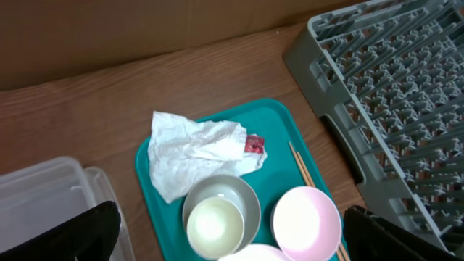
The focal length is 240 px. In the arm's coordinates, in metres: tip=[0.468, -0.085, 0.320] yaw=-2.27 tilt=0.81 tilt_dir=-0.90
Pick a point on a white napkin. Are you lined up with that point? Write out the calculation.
White napkin: pixel (196, 149)
Where the gripper would land if lowered straight down: (196, 212)
Gap right in the picture ≈ -0.002 m
Gap up in the picture ≈ 0.096 m
Picture right, in the arm's axes = (cos(yaw), sin(yaw)) = (cos(-2.27), sin(-2.27)) = (-0.644, -0.765)
Picture up, in the arm's axes = (-sin(yaw), cos(yaw)) = (0.765, -0.644)
Move = gap right × picture right + gap up × picture up = -0.002 × (-0.644, -0.765) + 0.096 × (0.765, -0.644) = (0.075, -0.060) m
New position = tip + move = (0.468, -0.085) + (0.075, -0.060) = (0.543, -0.145) m
Length of the move = √(0.075² + (-0.060)²) = 0.096 m
Lined up (within 0.02 m)? 0.096 ≥ 0.02, so no
